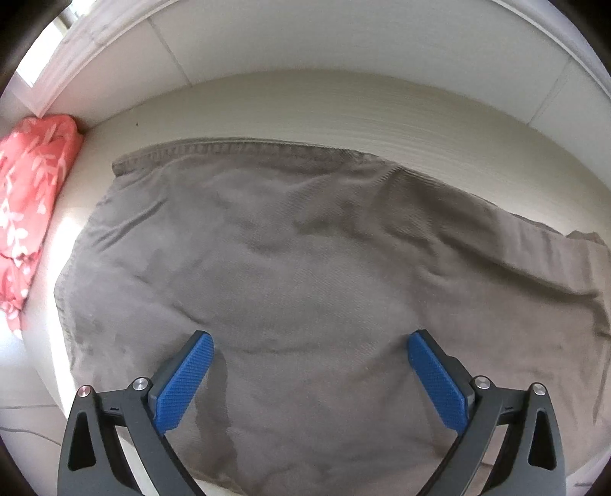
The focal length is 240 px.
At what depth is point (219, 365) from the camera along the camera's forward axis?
0.12 metres

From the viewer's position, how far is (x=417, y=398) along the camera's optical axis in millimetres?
97

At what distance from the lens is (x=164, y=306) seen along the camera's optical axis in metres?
0.14

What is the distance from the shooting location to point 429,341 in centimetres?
9.0

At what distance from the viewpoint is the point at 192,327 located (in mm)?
134

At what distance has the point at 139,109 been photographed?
221 mm

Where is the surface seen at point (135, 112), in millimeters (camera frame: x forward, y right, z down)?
(221, -248, -212)

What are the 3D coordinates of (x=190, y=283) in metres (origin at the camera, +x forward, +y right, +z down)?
(0.142, -0.077, 0.016)

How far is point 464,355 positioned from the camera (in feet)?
0.33

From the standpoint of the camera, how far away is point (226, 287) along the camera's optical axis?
13.7 centimetres

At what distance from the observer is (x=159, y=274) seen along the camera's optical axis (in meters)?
0.15

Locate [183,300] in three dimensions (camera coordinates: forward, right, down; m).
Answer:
(0.139, -0.082, 0.027)
